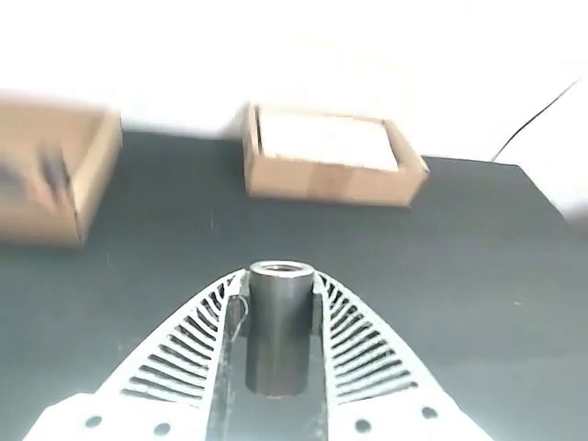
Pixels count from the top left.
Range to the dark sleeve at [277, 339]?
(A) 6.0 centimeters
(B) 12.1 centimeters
(B) 12.1 centimeters
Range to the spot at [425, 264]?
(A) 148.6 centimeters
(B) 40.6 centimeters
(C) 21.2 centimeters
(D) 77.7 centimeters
(B) 40.6 centimeters
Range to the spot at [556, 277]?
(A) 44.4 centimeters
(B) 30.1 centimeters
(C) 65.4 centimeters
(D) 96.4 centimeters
(A) 44.4 centimeters
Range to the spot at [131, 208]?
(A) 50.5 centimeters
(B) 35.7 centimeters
(B) 35.7 centimeters
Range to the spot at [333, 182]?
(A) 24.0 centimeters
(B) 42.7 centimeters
(B) 42.7 centimeters
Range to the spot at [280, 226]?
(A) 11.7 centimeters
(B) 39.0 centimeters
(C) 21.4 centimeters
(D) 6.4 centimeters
(B) 39.0 centimeters
